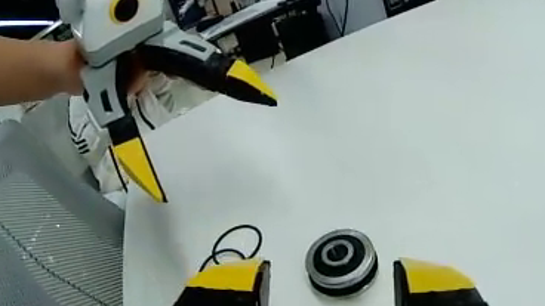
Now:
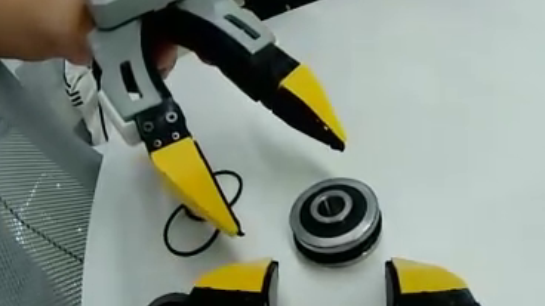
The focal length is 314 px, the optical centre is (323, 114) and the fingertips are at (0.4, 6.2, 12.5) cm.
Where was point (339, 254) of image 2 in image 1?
[346, 288]
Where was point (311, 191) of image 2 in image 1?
[321, 241]
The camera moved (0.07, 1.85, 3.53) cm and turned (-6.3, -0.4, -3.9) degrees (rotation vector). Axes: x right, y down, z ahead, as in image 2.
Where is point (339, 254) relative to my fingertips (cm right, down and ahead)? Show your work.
Match in image 1: (346, 288)
Lens distortion: too large to triangulate
Depth by eye: about 12.6 cm
Right of the camera: about 0.7 cm
Down from the camera: about 6.0 cm
Offset = (right, down, depth) - fingertips = (0.7, 6.0, 12.6) - (0.4, 6.2, 12.5) = (0.3, -0.2, 0.1) cm
Would the fingertips close on that exact spot? yes
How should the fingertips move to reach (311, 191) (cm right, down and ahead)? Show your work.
Match in image 1: (321, 241)
Lens distortion: too large to triangulate
Depth by eye: about 15.1 cm
Right of the camera = (x - centre x) * depth / focal length = (311 - 323) * 15.1 / 314 = -0.6 cm
Down from the camera = (y - centre y) * depth / focal length = (191 - 114) * 15.1 / 314 = 3.7 cm
Offset = (right, down, depth) - fingertips = (-0.6, 3.7, 15.1) - (0.4, 6.2, 12.5) = (-1.0, -2.5, 2.6) cm
Would the fingertips close on that exact spot? no
